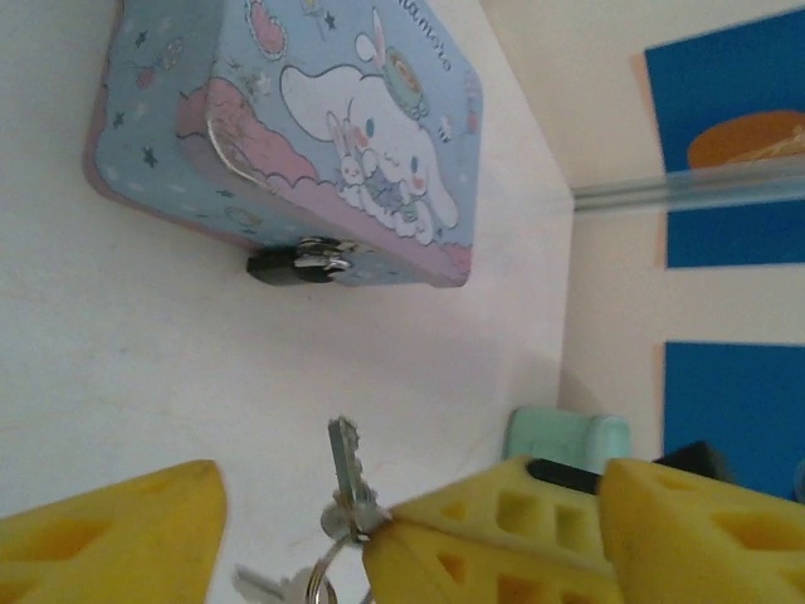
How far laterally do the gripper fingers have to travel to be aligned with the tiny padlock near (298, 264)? 5.0 centimeters to the left
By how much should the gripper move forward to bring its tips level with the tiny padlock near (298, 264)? 14.0 centimeters
